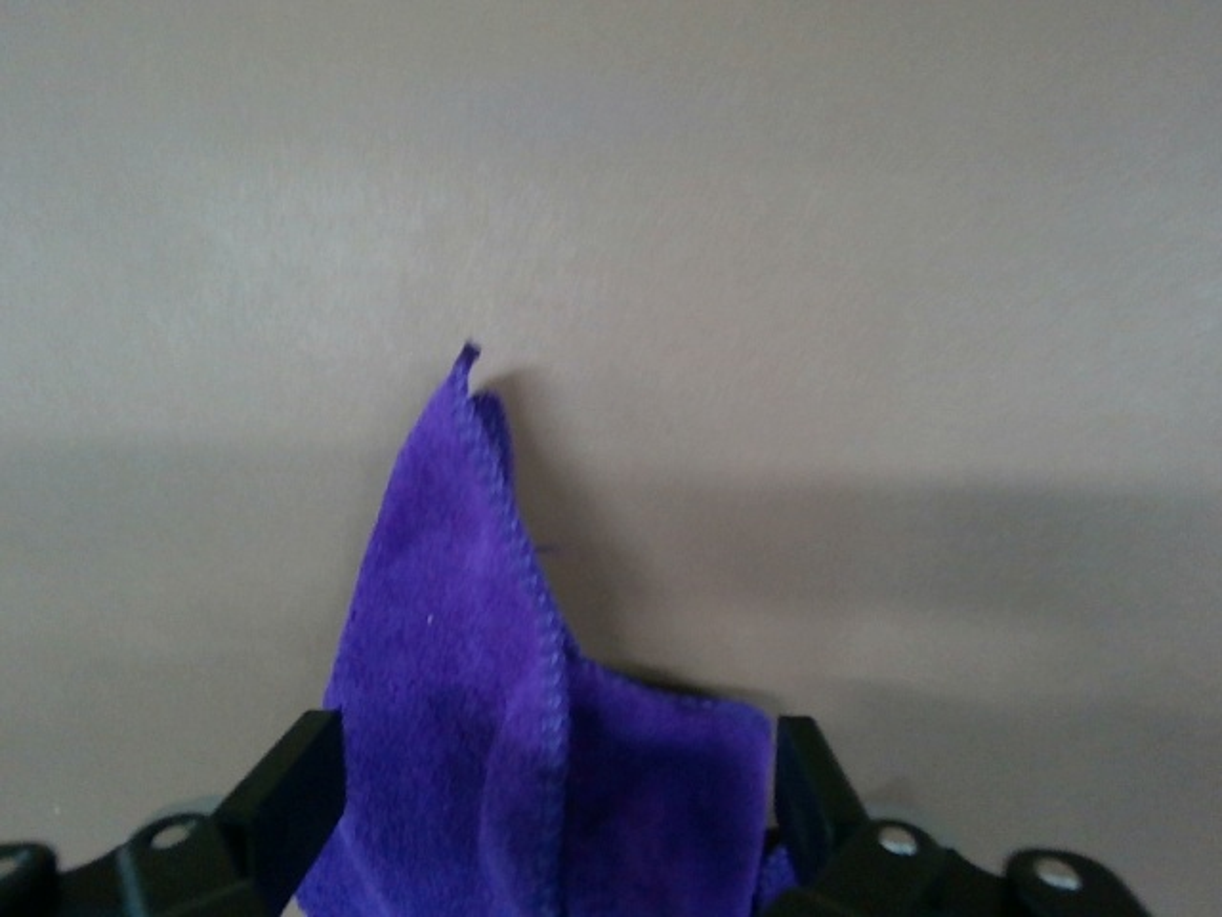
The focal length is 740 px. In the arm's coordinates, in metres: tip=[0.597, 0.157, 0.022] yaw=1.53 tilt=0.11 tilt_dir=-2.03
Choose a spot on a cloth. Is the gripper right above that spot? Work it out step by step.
Cloth: at (527, 782)
Going straight down, the gripper lands at: (567, 730)
Error right in the image ≈ -0.005 m
Error up in the image ≈ -0.003 m
Image right, in the arm's axes = (cos(yaw), sin(yaw)) = (cos(1.53), sin(1.53)) = (0.041, 0.999)
Image up, in the arm's axes = (-sin(yaw), cos(yaw)) = (-0.999, 0.041)
Move = error right × image right + error up × image up = -0.005 × (0.041, 0.999) + (-0.003) × (-0.999, 0.041) = (0.003, -0.005) m
New position = tip + move = (0.597, 0.157) + (0.003, -0.005) = (0.600, 0.152) m
Distance to move = √(0.003² + (-0.005)²) = 0.006 m
Lined up (within 0.02 m)? 0.006 < 0.02, so yes
